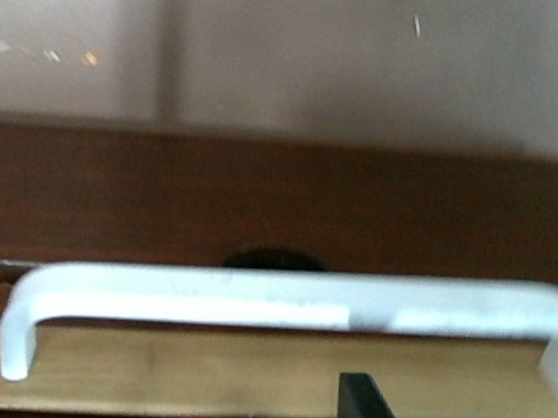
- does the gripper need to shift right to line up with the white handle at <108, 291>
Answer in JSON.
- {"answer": false}
